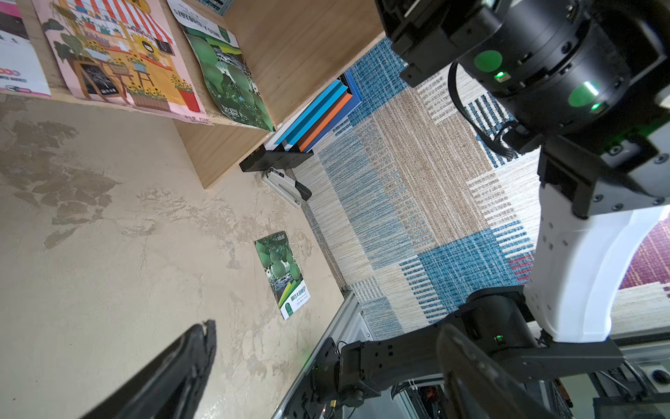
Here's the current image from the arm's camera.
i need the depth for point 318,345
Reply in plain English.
Close to 55.2 centimeters.

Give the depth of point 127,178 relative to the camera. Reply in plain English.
Approximately 37.4 centimeters.

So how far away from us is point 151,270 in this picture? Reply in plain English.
Close to 34.8 centimeters.

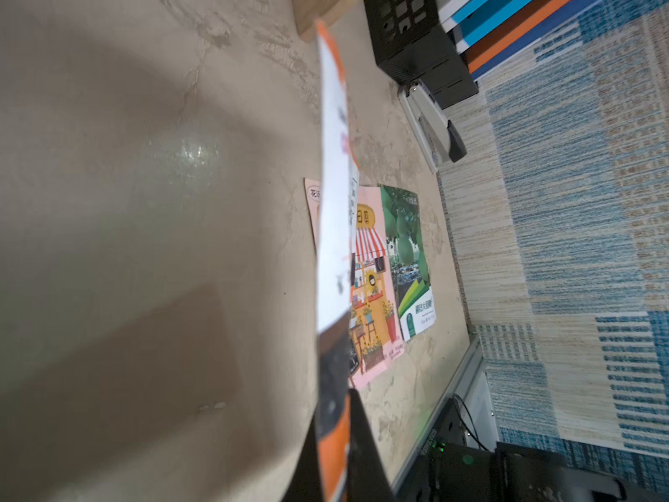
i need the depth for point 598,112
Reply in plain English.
Close to 41.6 centimeters.

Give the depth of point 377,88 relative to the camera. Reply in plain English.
Approximately 37.2 centimeters.

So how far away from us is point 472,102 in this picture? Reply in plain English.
Close to 52.6 centimeters.

